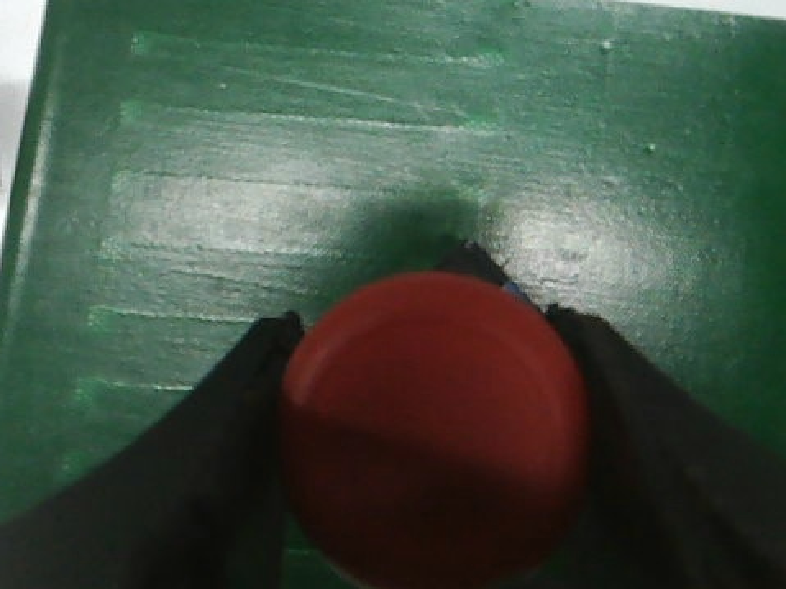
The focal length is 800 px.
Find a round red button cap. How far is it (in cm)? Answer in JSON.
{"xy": [435, 435], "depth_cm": 9.6}
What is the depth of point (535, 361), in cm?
9.9
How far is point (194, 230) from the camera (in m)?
0.170
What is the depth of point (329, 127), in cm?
17.0
